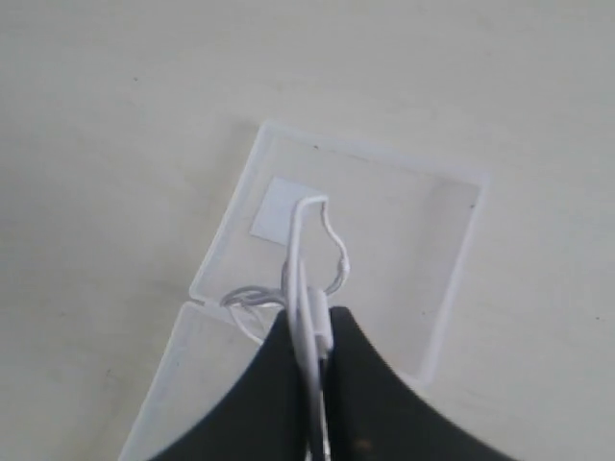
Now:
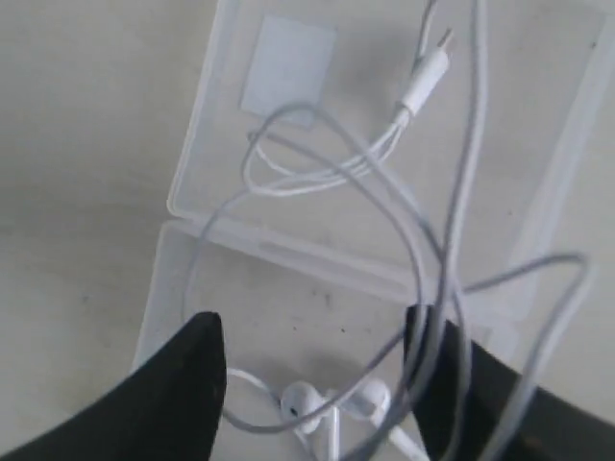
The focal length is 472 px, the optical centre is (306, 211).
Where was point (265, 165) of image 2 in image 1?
[261, 270]
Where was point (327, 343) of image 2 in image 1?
hidden
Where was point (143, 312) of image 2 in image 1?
[152, 376]
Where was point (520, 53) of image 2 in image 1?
[427, 211]
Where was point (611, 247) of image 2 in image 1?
[493, 342]
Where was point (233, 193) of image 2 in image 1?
[236, 288]
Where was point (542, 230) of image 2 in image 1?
[446, 327]
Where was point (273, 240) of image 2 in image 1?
[259, 324]
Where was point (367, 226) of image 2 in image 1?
hidden
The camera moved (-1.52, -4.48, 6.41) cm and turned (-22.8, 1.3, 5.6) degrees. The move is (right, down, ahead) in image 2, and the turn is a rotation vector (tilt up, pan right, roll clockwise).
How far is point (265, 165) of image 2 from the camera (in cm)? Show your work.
In image 1: (261, 270)
Lens distortion: small
Corrected for the turn = (261, 270) rotated by (22.8, -1.3, -5.6) degrees = (245, 84)
Parallax in y = 84 − 165 = -81 px
Pixels from centre = 84 − 211 = -127 px
Depth = (focal length × move down − pixels from centre × move ahead) / parallax = (472 × (-4.48) − (-127) × 6.41) / (-81) = (-2114.56 − (-814.07)) / (-81) = -1300.49 / (-81) = 16.1 cm
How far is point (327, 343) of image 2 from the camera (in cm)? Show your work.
In image 1: hidden, so can't triangulate
Depth by eye ≈ 16.0 cm
